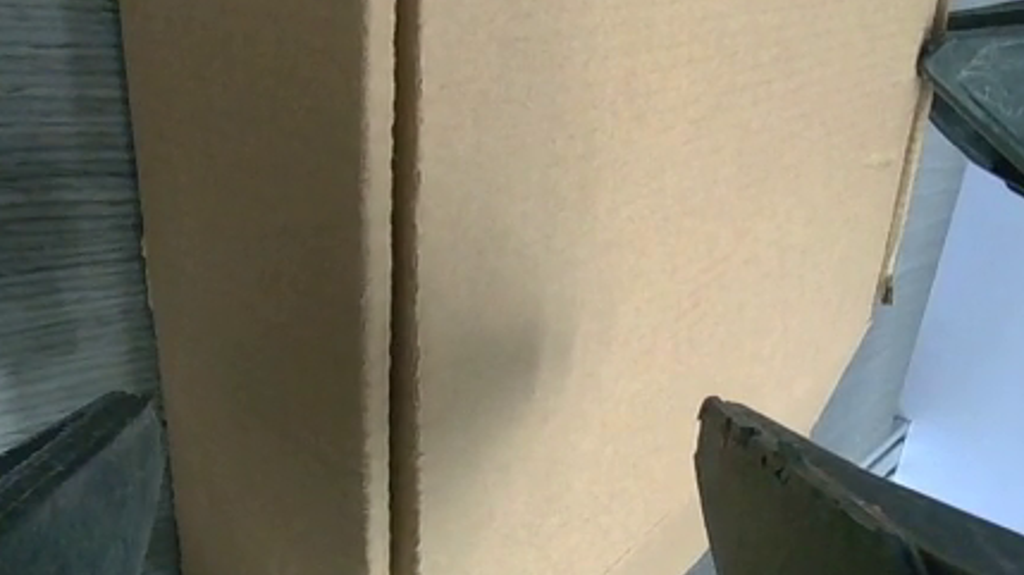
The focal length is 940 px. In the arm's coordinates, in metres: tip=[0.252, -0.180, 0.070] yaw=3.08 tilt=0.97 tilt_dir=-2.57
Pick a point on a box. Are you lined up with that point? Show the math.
Box: pixel (528, 25)
Spot straight below the gripper: (427, 418)
Offset right in the image ≈ 0.011 m
Offset up in the image ≈ 0.060 m
Image right, in the arm's axes = (cos(yaw), sin(yaw)) = (cos(3.08), sin(3.08)) = (-0.998, 0.062)
Image up, in the arm's axes = (-sin(yaw), cos(yaw)) = (-0.062, -0.998)
Move = offset right · image right + offset up · image up = 0.011 · (-0.998, 0.062) + 0.060 · (-0.062, -0.998) = (-0.015, -0.059) m
New position = tip + move = (0.252, -0.180) + (-0.015, -0.059) = (0.237, -0.239) m
Distance to move = √((-0.015)² + (-0.059)²) = 0.061 m
Lined up (within 0.02 m)? 0.061 ≥ 0.02, so no
